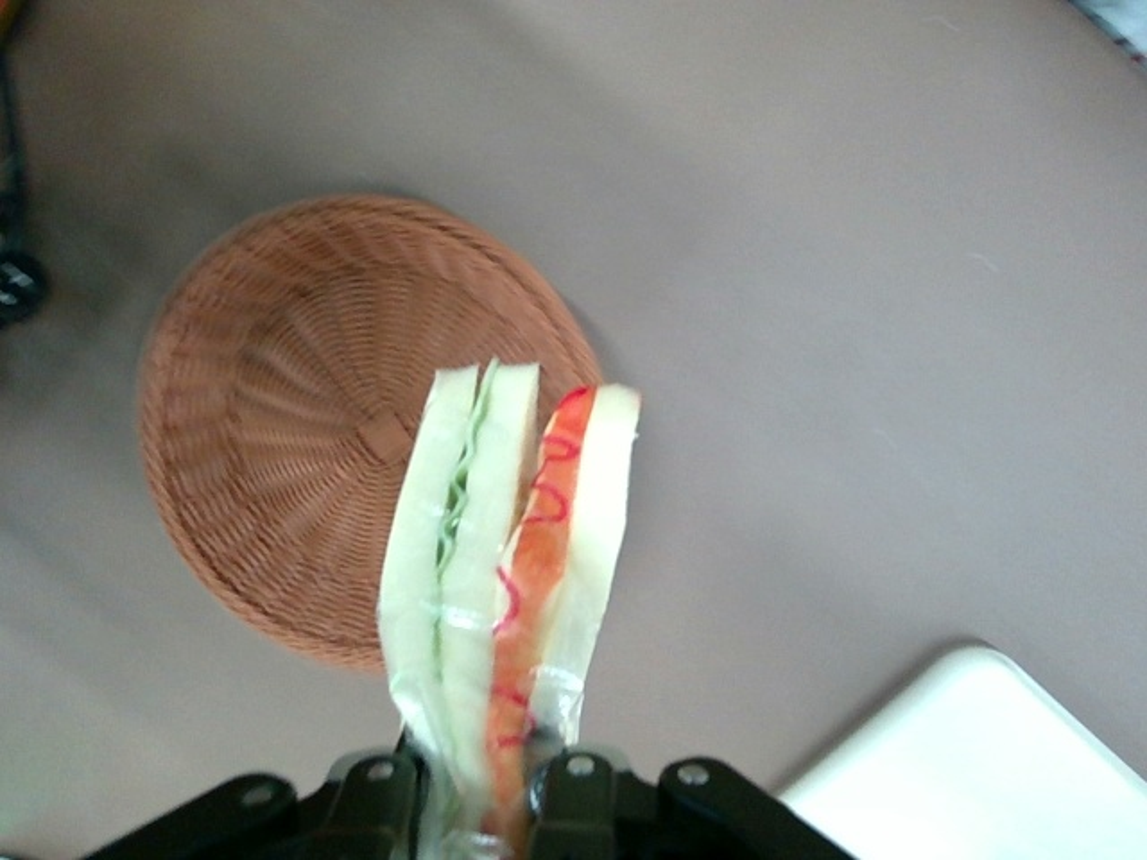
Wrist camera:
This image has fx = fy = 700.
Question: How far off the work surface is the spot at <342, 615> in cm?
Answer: Its height is 3.5 cm.

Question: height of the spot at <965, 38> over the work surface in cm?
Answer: It's 0.0 cm up.

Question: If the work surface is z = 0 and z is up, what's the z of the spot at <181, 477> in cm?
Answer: Its height is 4.1 cm.

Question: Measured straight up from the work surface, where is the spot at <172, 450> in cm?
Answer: It's 4.2 cm up.

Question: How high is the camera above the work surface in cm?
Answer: The camera is at 44.9 cm.

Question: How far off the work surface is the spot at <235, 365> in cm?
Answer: It's 1.7 cm up.

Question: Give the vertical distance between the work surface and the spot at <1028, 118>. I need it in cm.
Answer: Its height is 0.0 cm.

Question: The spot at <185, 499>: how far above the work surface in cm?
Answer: Its height is 4.3 cm.

